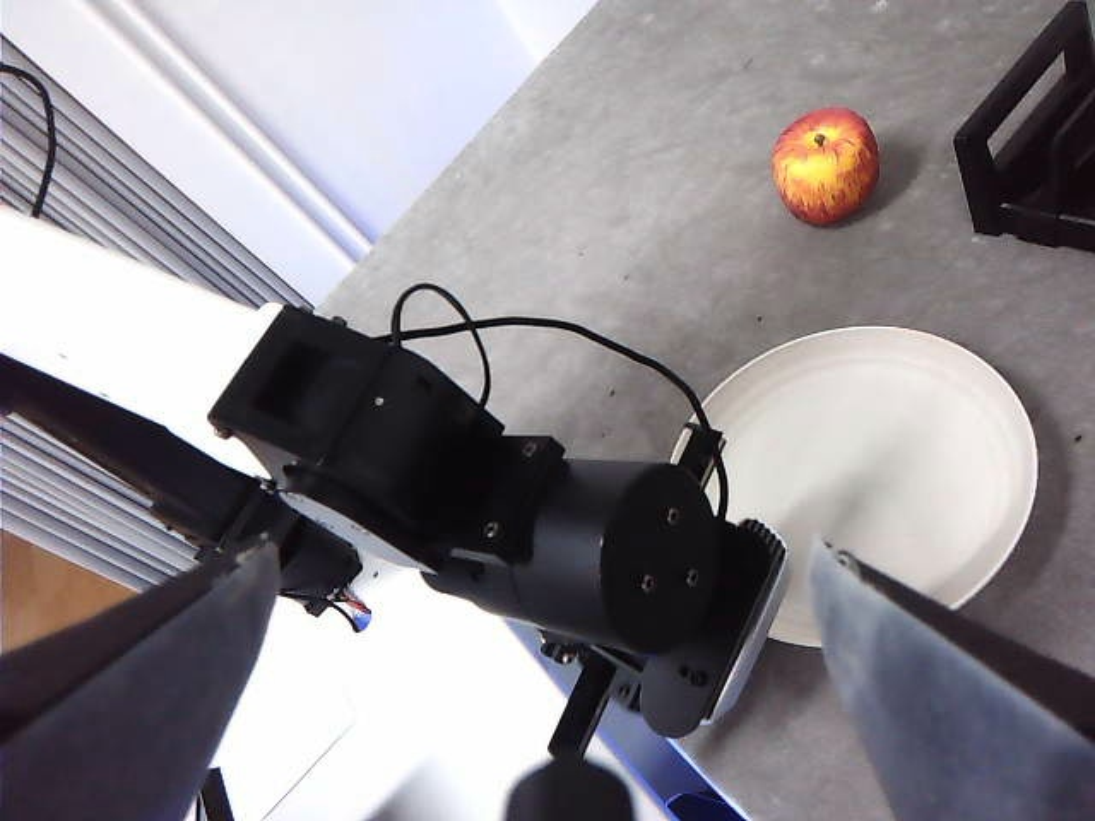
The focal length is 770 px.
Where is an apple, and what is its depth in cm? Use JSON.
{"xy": [825, 165], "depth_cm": 51.6}
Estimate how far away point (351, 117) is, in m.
1.434
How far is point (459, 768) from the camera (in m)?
0.479
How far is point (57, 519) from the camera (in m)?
1.378
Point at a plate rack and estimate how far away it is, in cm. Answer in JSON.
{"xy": [1035, 135], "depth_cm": 46.0}
